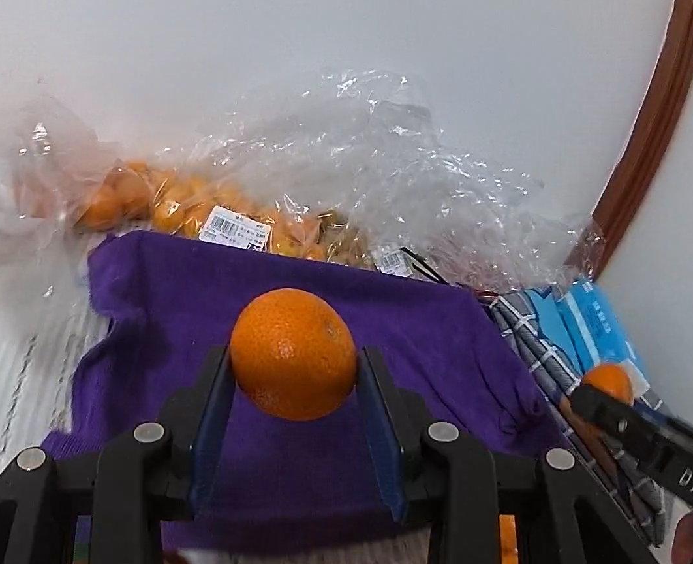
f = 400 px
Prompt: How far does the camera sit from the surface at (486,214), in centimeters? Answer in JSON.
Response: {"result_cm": 50.7}

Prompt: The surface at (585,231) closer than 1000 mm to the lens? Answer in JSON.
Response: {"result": true}

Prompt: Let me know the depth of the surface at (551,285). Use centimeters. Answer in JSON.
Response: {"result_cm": 52.2}

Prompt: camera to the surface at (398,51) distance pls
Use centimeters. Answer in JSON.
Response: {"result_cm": 39.4}

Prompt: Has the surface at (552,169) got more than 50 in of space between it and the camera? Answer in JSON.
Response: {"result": false}

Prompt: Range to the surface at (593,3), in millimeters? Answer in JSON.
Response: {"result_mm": 406}

